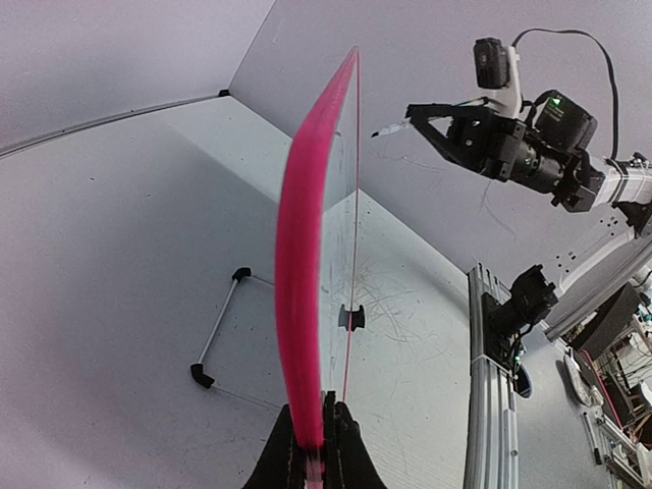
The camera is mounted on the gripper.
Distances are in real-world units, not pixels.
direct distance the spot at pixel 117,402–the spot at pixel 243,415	114mm
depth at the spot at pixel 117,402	227mm
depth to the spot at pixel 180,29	498mm
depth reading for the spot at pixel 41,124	368mm
